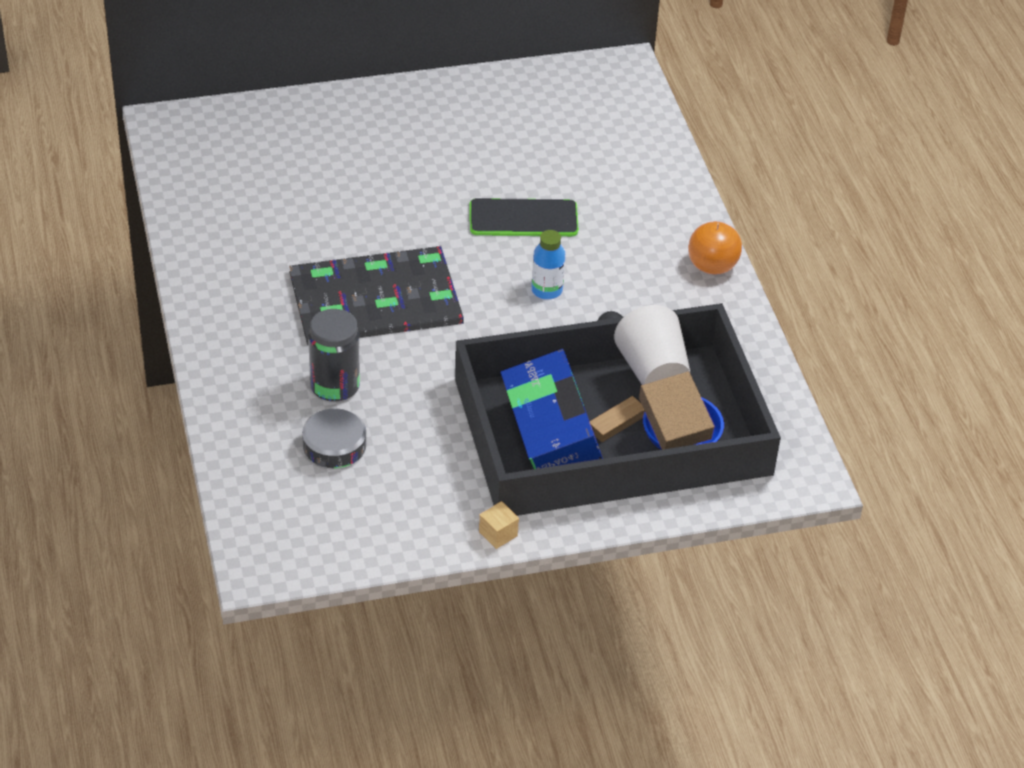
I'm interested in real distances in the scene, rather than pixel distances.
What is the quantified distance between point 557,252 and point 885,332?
1.120 metres

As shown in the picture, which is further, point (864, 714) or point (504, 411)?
point (864, 714)

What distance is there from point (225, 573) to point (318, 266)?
1.864 feet

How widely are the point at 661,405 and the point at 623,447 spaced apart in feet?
0.307

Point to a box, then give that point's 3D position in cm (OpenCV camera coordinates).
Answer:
[676, 411], at (21.7, 3.6, 298.8)

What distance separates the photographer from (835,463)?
304.8cm

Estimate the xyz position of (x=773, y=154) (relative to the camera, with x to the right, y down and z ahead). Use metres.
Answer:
(0.515, -0.452, 4.466)

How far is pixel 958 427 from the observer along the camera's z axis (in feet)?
13.018

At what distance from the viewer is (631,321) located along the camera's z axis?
307.8 centimetres

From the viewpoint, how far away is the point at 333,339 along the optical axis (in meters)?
3.005

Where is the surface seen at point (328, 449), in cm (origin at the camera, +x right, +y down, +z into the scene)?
(-24.1, 8.6, 298.3)

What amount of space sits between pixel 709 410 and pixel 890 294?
1.231 meters

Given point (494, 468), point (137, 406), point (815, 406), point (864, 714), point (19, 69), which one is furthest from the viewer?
point (19, 69)

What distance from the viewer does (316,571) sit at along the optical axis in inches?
113.52

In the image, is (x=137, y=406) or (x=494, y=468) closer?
(x=494, y=468)

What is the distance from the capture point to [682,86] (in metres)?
4.604

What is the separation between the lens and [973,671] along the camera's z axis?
11.800 feet

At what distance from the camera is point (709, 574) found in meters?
3.714

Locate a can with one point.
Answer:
(334,438)
